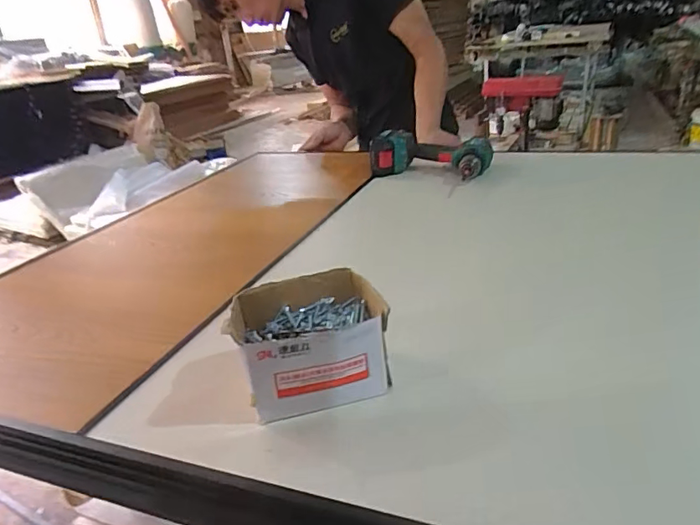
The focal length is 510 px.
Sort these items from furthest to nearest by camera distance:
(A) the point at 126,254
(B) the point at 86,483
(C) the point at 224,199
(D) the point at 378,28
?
(D) the point at 378,28 → (C) the point at 224,199 → (A) the point at 126,254 → (B) the point at 86,483

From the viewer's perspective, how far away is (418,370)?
462mm

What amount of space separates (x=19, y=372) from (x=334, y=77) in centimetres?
120.9

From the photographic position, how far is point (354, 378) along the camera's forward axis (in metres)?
0.42

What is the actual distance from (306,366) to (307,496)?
0.311ft

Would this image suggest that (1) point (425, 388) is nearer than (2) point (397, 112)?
Yes

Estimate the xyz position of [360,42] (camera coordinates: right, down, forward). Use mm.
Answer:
(27, -567, 1319)

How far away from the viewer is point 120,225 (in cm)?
93.5

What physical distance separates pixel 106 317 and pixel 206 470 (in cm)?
31.3

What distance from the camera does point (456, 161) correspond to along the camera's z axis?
973mm

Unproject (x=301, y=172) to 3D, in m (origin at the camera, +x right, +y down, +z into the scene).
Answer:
(-0.109, -0.200, 1.146)

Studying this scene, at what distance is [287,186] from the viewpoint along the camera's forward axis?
1.07 meters

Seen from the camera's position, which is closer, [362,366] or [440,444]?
[440,444]

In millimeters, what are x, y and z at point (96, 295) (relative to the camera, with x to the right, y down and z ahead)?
(-336, 44, 687)

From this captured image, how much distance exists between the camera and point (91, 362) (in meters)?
0.53

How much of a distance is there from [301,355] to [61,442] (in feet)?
0.72

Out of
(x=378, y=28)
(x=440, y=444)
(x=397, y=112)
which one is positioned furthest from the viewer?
(x=397, y=112)

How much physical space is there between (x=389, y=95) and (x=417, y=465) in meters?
1.26

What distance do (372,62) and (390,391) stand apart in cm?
113.8

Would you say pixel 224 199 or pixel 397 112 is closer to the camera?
pixel 224 199

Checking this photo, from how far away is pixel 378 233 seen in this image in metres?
1.08

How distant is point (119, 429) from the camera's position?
16.92 inches

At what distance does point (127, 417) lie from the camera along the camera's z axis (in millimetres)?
444
